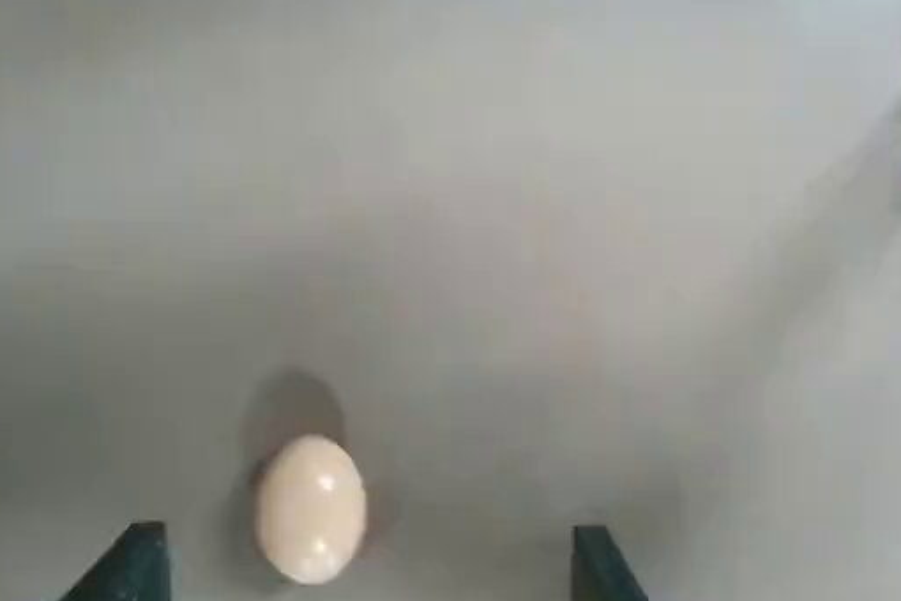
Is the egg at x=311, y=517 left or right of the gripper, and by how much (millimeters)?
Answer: Just about 29 mm to the left.
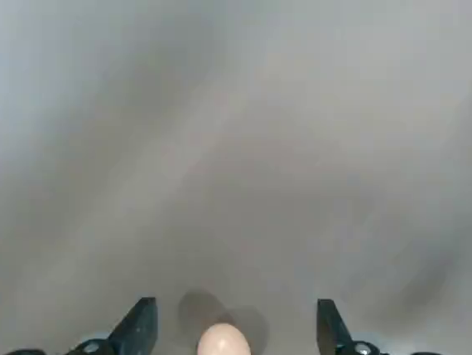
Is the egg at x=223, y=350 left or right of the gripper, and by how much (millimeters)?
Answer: Just about 18 mm to the left.
